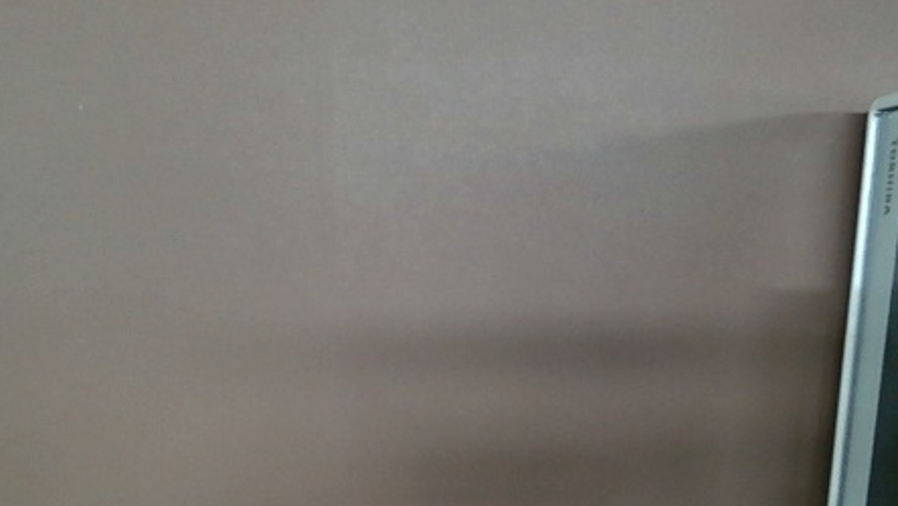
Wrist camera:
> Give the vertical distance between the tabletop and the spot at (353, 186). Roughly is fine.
0 centimeters
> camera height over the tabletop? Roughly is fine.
50 centimeters
